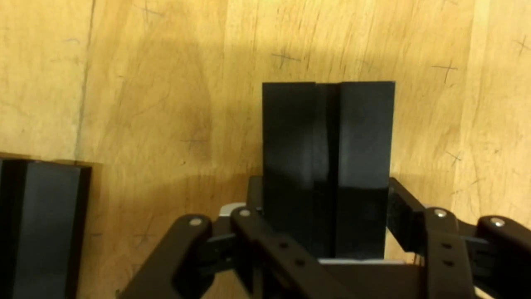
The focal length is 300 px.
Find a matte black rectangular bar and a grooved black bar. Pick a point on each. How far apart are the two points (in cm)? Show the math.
Matte black rectangular bar: pixel (58, 183), depth ~ 16.3 cm
Grooved black bar: pixel (367, 96), depth ~ 14.5 cm
Difference in the image plane ~ 16.5 cm
Depth difference = 16.3 - 14.5 = 1.8 cm
Straight-line distance = sqrt(difference in the image plane**2 + depth difference**2) = sqrt(16.5**2 + 1.8**2) = 16.6 cm
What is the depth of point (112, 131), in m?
0.18
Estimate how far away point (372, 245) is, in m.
0.15
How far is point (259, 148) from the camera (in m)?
0.18
